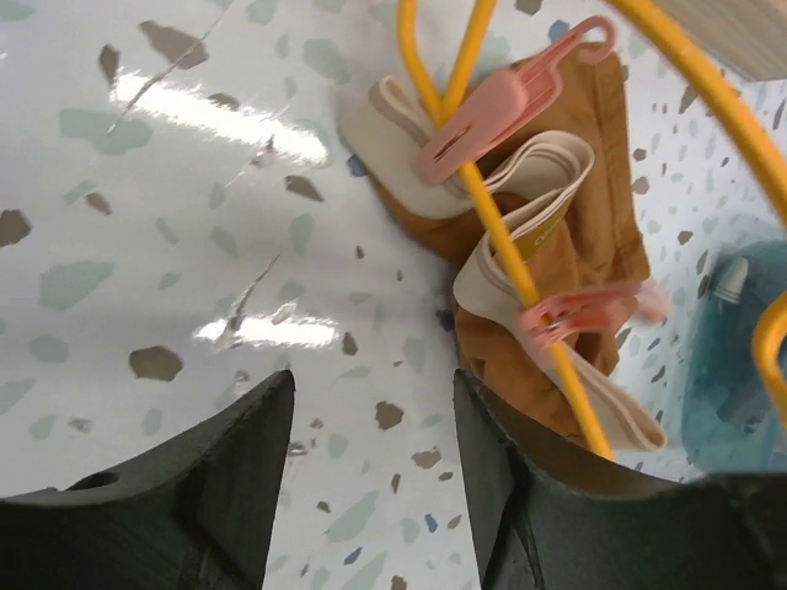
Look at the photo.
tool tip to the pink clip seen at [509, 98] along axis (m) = 0.069
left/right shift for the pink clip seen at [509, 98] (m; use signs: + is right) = 0.043
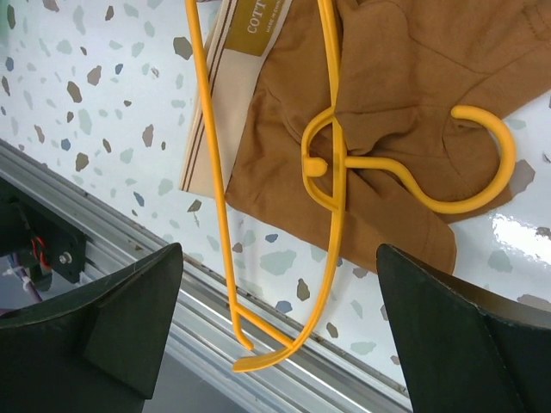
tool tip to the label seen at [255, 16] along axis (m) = 0.118
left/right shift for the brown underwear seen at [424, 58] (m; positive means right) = 0.075
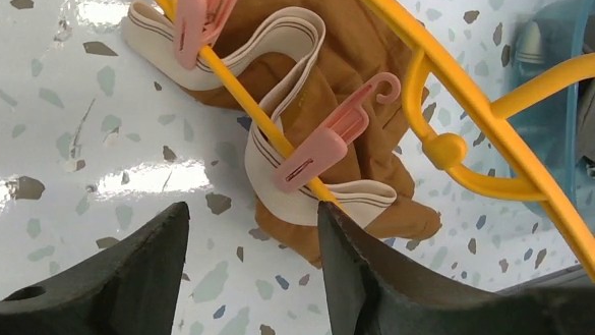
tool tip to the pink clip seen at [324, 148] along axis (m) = 0.033
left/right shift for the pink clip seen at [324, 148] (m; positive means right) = 0.030
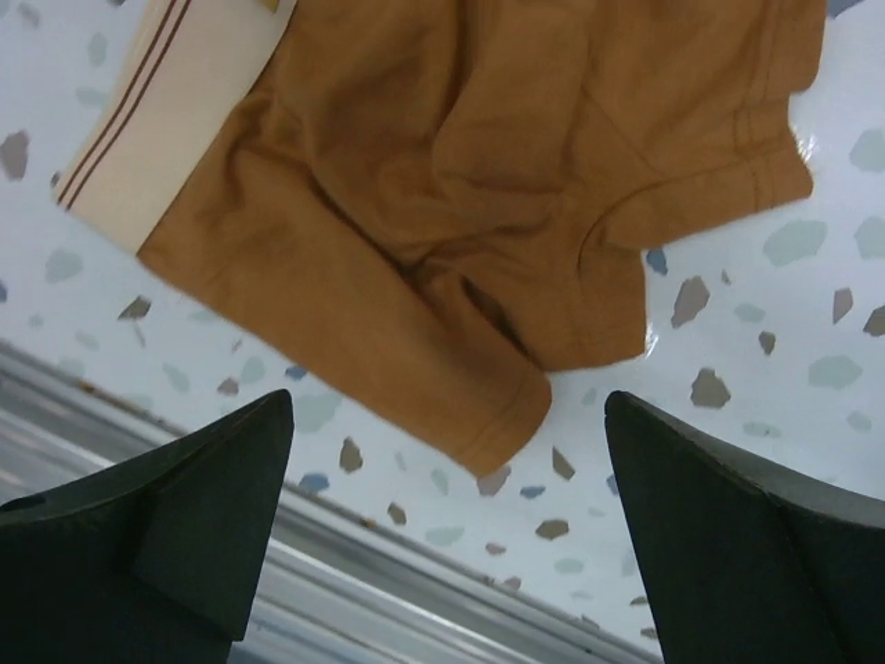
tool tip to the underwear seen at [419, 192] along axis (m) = 0.071
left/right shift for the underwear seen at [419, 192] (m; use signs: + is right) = -0.010
